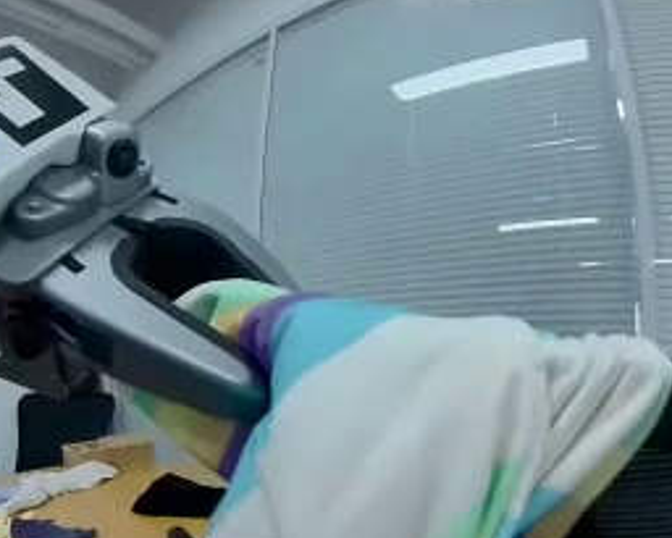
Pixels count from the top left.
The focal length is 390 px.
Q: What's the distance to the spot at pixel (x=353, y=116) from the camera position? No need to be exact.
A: 116 centimeters
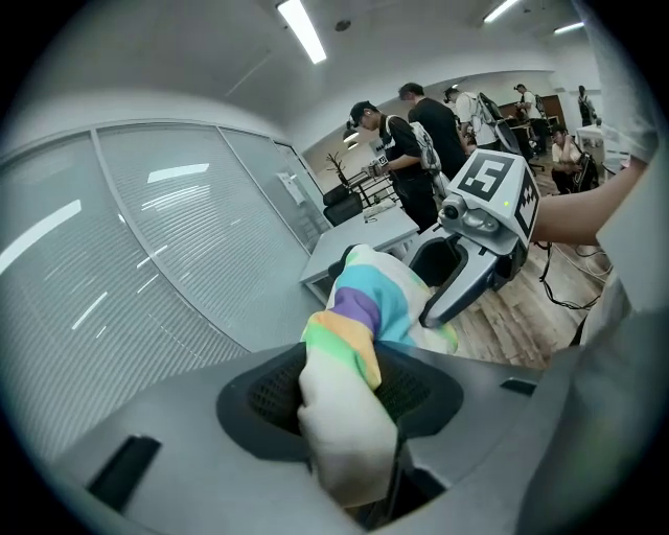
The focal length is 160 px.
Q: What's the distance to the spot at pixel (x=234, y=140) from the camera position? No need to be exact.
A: 116 centimeters
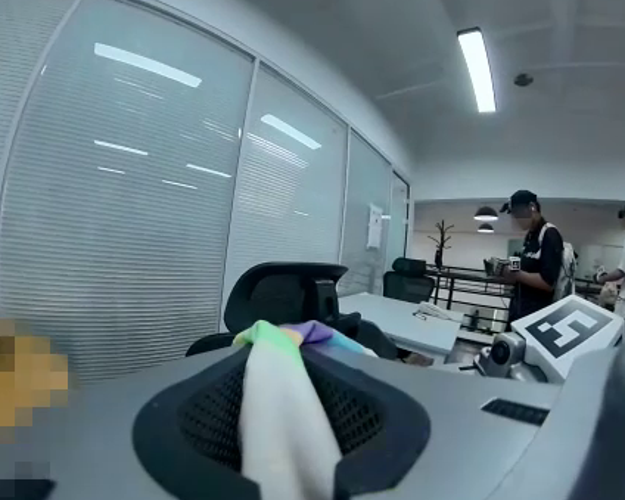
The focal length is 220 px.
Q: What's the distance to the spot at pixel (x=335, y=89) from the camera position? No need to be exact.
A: 177 centimeters
